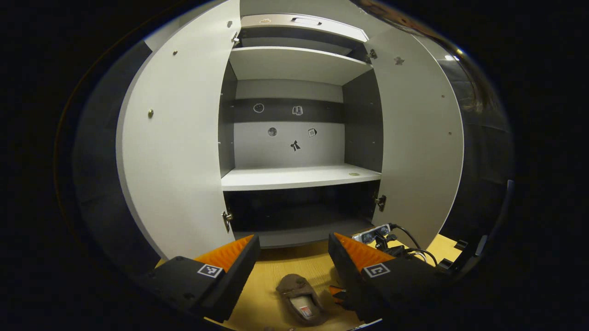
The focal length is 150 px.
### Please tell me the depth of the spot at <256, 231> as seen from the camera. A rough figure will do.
The estimated depth of the spot at <256, 231> from the camera is 40 centimeters.

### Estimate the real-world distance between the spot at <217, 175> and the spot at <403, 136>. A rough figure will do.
The segment joining the spot at <217, 175> and the spot at <403, 136> has a length of 48 centimeters.

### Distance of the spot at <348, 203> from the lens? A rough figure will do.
The spot at <348, 203> is at a depth of 58 centimeters.

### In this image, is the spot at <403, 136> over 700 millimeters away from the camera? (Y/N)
N

